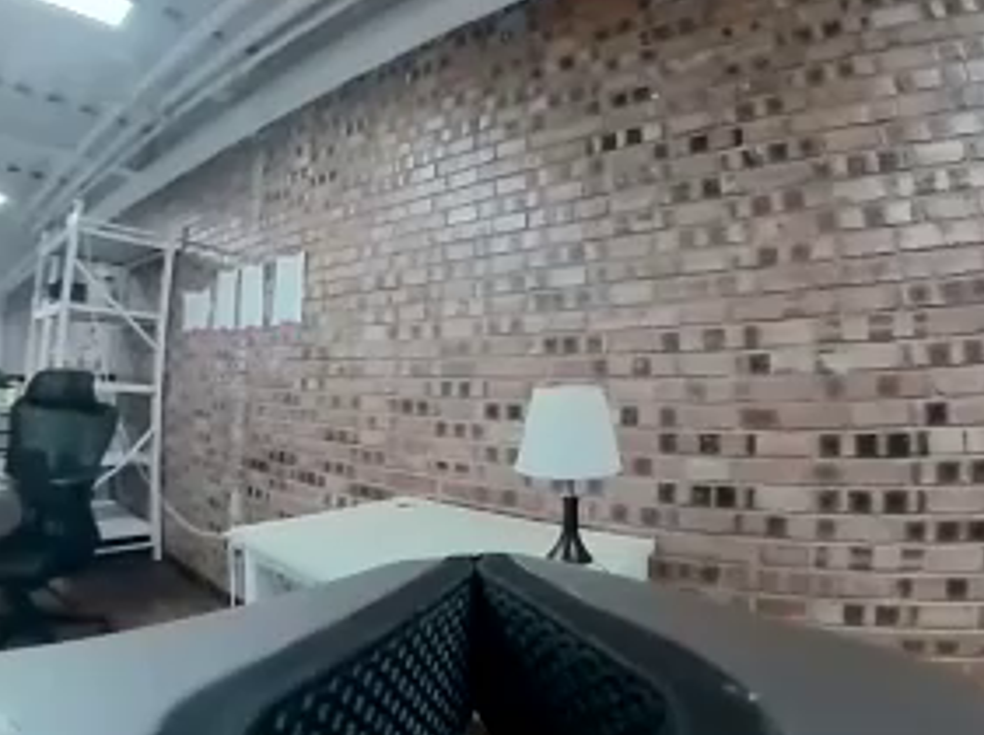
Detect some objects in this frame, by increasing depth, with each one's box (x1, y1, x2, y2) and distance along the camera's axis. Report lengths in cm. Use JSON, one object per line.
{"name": "white table lamp", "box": [515, 385, 623, 564], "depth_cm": 99.6}
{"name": "white paper sheet", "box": [273, 252, 305, 326], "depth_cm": 219.6}
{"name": "white metal shelf", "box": [25, 203, 179, 556], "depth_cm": 270.2}

